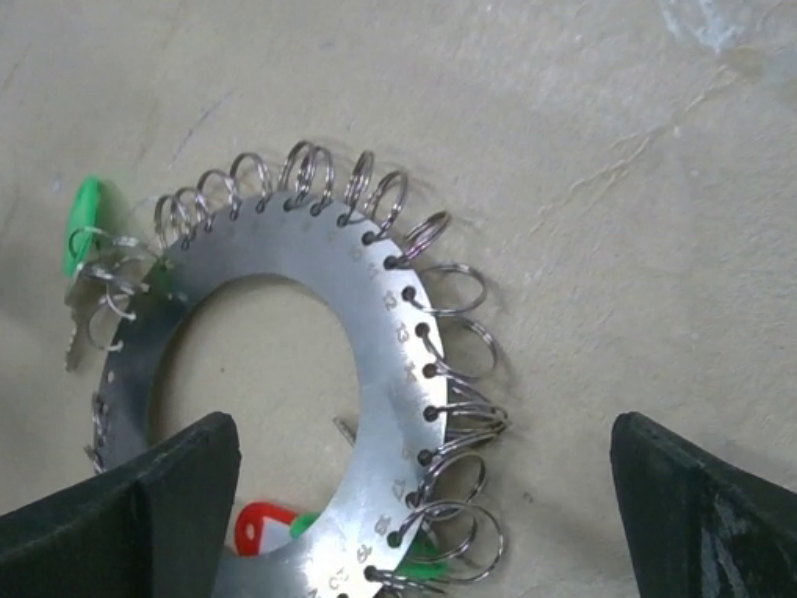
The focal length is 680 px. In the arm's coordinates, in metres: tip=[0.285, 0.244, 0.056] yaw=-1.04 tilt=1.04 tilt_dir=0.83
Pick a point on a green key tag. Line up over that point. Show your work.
Green key tag: pixel (80, 221)
Going straight down, the gripper lands at: (489, 422)
Offset right in the picture ≈ -0.155 m
Offset up in the picture ≈ 0.071 m
Picture right, in the arm's axes = (cos(yaw), sin(yaw)) = (cos(-1.04), sin(-1.04)) = (0.506, -0.862)
Picture up, in the arm's axes = (-sin(yaw), cos(yaw)) = (0.862, 0.506)
Move = offset right · picture right + offset up · picture up = -0.155 · (0.506, -0.862) + 0.071 · (0.862, 0.506) = (-0.017, 0.170) m
Target = tip + move = (0.285, 0.244) + (-0.017, 0.170) = (0.268, 0.414) m
Length of the move = √((-0.017)² + 0.170²) = 0.171 m
Already lined up (within 0.02 m)? 0.171 ≥ 0.02, so no
